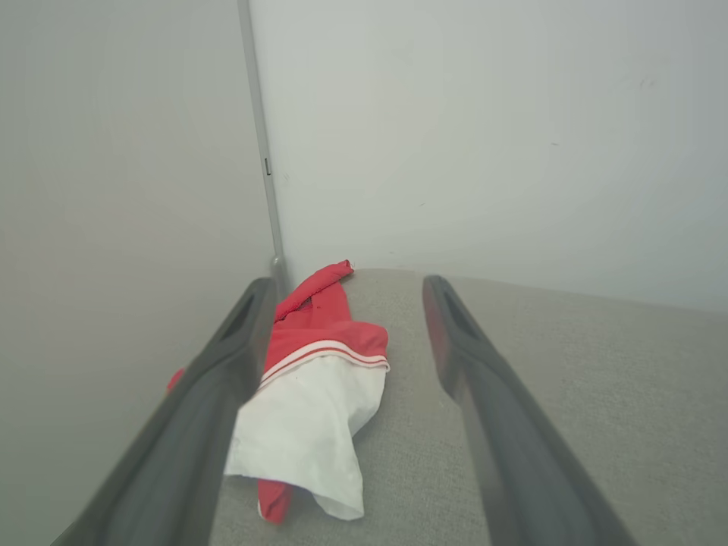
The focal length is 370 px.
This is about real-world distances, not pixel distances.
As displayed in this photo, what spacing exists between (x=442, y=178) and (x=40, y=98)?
587mm

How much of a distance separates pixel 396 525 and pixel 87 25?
625 millimetres

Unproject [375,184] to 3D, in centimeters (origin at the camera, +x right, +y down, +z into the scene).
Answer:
(2.2, -17.9, 74.2)

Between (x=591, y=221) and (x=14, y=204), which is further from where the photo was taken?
(x=591, y=221)

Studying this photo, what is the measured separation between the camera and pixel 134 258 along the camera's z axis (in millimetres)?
553

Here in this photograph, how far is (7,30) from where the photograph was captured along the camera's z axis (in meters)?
0.349

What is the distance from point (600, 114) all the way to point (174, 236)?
0.705 metres

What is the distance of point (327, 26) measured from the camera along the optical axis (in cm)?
64.6

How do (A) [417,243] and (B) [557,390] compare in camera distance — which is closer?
(B) [557,390]

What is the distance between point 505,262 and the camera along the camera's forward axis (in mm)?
703

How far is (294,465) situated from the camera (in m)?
0.225

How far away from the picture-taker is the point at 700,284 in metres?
0.589

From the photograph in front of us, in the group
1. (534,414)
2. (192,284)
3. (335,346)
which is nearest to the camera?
(534,414)

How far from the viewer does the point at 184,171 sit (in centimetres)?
60.7

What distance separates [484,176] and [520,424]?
2.130 ft

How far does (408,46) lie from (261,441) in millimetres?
631

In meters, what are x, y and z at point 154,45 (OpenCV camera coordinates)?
(-0.307, -0.333, 0.517)

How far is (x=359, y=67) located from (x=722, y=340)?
25.55 inches

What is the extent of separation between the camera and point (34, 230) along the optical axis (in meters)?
0.412

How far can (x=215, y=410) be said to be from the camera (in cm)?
6.9

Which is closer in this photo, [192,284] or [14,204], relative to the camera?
[14,204]

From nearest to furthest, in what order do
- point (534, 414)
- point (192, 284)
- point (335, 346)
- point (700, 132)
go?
point (534, 414)
point (335, 346)
point (700, 132)
point (192, 284)

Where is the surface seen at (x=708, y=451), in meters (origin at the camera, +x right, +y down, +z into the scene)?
(0.247, 0.129, 0.257)
